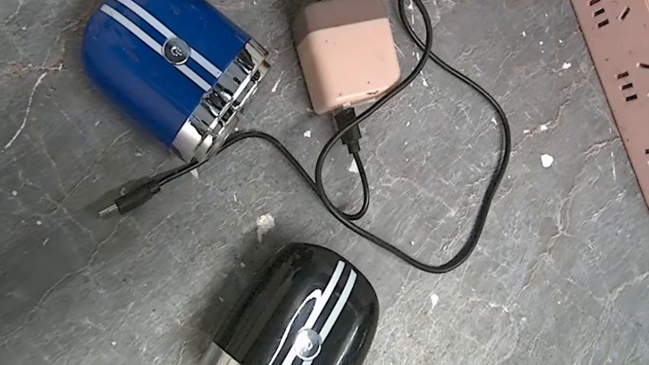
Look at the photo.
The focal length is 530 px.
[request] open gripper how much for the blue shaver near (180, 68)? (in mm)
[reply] About 65 millimeters.
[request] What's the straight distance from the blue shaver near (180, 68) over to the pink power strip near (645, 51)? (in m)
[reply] Best guess: 0.240 meters.
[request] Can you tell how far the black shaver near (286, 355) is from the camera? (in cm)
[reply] The depth is 19.9 centimeters.
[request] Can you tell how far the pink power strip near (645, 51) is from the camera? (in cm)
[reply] 28.2 centimeters or so.
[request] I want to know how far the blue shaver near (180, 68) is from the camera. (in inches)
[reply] I'd estimate 8.2 inches.
